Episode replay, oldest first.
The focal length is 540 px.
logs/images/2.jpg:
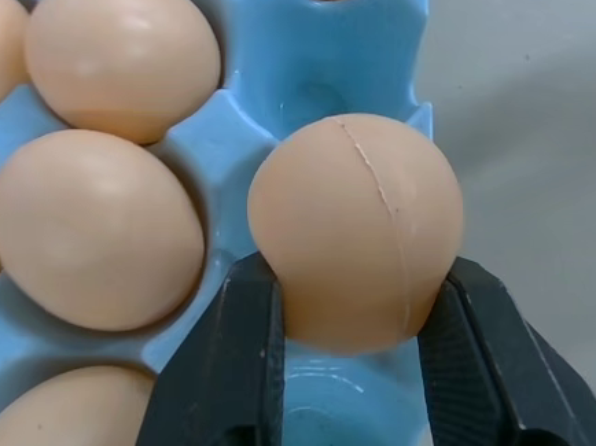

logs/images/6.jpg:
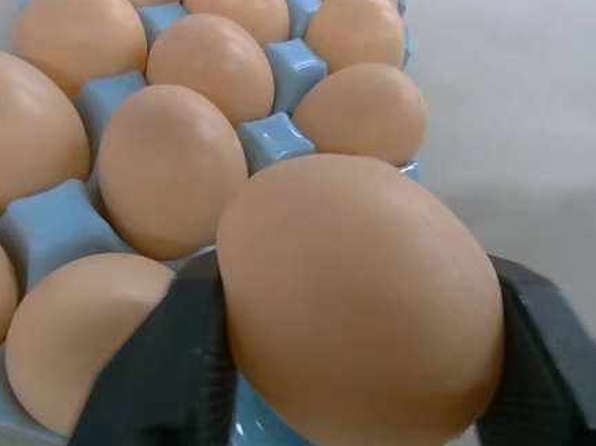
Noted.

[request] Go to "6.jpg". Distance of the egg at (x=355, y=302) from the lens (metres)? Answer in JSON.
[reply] {"value_m": 0.07}
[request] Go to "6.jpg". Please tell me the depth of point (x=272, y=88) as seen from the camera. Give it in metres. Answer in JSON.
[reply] {"value_m": 0.18}
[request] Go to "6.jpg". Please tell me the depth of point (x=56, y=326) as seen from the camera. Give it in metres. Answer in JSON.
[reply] {"value_m": 0.10}
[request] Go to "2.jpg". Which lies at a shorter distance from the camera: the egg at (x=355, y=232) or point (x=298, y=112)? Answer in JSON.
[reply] {"value": "egg at (x=355, y=232)"}
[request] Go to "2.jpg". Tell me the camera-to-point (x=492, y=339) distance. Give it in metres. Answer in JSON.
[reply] {"value_m": 0.07}
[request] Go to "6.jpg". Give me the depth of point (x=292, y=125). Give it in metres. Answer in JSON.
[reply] {"value_m": 0.17}
